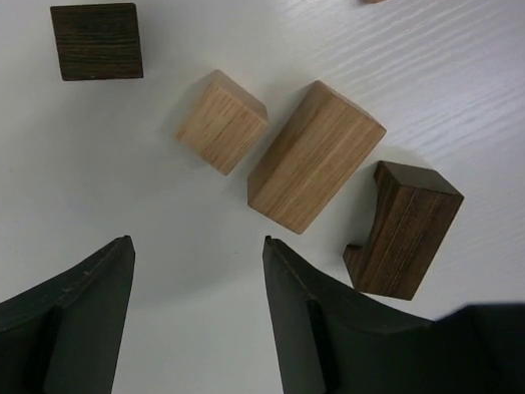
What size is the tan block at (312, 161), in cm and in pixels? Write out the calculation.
Actual span ~ 5.9 cm
Endpoints: (272, 219), (353, 103)
Span in the image = sqrt((353 - 272)**2 + (219 - 103)**2) = 141 px
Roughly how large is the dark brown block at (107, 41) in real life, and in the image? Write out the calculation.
Actual span ~ 3.5 cm
Endpoints: (57, 44), (140, 40)
Span in the image = sqrt((140 - 57)**2 + (44 - 40)**2) = 83 px
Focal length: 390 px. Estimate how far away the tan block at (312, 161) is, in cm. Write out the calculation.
Distance = focal length * actual span / span in the image = 390 * 5.9 / 141 = 16.3 cm
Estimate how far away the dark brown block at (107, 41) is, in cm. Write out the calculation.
Distance = focal length * actual span / span in the image = 390 * 3.5 / 83 = 16.4 cm
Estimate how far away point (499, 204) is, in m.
0.195
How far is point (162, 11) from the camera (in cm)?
16.9
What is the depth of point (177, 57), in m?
0.178
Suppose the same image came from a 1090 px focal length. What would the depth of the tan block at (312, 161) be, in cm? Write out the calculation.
Distance = focal length * actual span / span in the image = 1090 * 5.9 / 141 = 45.6 cm
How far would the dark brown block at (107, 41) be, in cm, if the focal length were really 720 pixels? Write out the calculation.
Distance = focal length * actual span / span in the image = 720 * 3.5 / 83 = 30.4 cm
